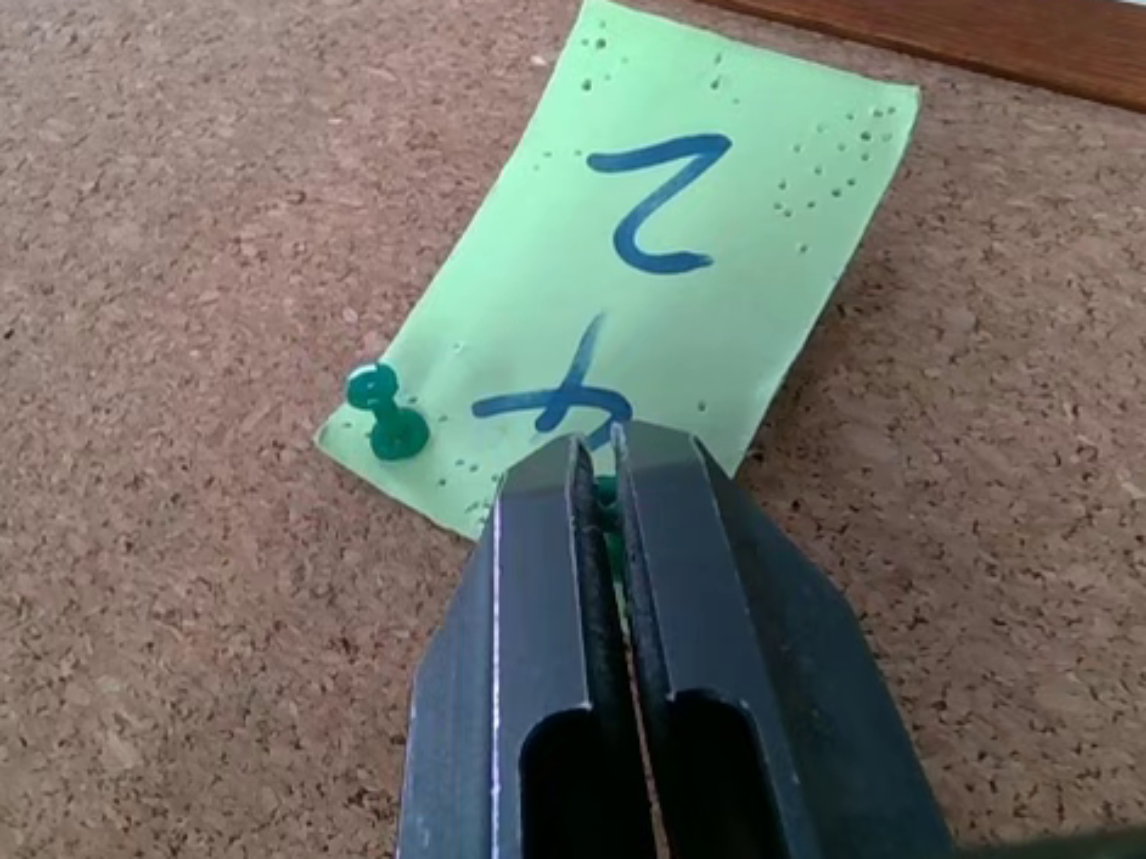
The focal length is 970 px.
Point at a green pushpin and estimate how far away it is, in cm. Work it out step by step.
Location: (402, 431)
Edge pixels: (363, 368), (410, 457)
Apparent span = √((410 - 363)² + (457 - 368)²) = 101 px
Actual span ≈ 1.4 cm
Distance = focal length · actual span / apparent span = 970 · 1.4 / 101 = 13.4 cm
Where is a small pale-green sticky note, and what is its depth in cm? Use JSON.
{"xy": [655, 249], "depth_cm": 12.9}
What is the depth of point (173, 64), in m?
0.18
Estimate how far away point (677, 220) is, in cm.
13.0
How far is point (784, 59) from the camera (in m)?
0.14
